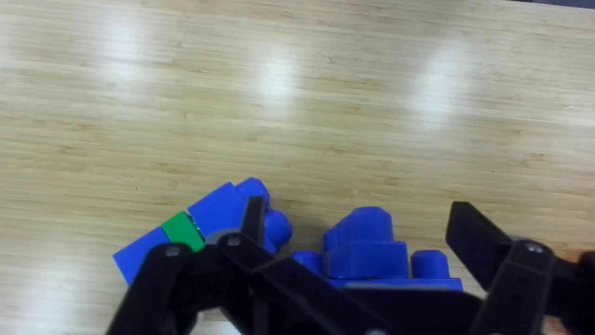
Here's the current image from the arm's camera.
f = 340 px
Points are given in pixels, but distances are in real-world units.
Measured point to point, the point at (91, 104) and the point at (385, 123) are 29.2 centimeters apart.
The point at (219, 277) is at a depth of 11.2 centimeters.
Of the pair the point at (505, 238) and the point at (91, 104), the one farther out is the point at (91, 104).
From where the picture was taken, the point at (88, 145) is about 32.2 centimeters away.
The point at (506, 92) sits 36.5 centimeters from the camera.
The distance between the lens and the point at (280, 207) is 31.3 centimeters.
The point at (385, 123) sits 34.5 centimeters from the camera.
